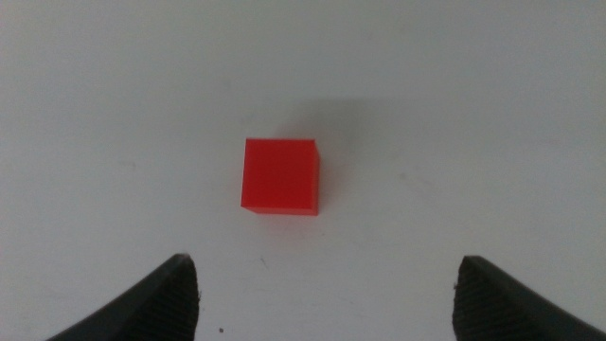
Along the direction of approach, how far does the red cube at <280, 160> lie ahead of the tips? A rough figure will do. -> The forward distance from the fingertips along the gripper's pointing direction to the red cube at <280, 160> is 7 in.
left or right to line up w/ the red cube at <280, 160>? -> Relative to my fingers, the red cube at <280, 160> is on my left.
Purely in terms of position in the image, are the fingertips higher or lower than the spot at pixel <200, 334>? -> The fingertips are higher in the image.
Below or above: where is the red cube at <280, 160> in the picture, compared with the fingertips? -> In the picture, the red cube at <280, 160> is above the fingertips.
